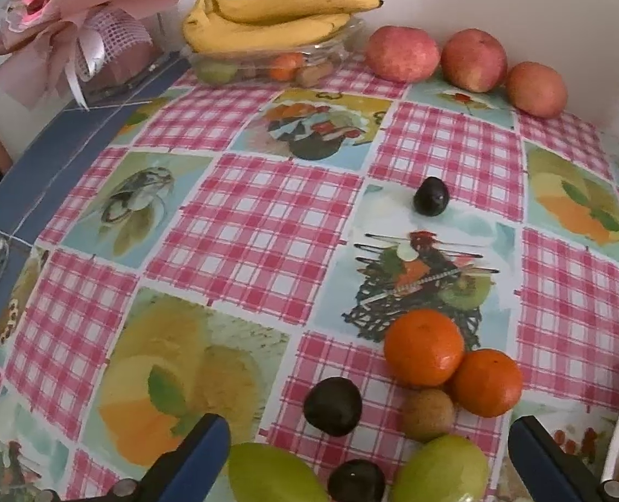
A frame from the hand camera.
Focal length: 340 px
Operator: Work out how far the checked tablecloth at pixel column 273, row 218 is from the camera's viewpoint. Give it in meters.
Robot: 0.233
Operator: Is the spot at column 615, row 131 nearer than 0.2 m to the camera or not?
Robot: No.
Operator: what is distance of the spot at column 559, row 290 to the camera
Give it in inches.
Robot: 7.1
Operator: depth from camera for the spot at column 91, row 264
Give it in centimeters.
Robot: 23.0
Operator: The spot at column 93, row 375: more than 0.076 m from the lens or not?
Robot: Yes.
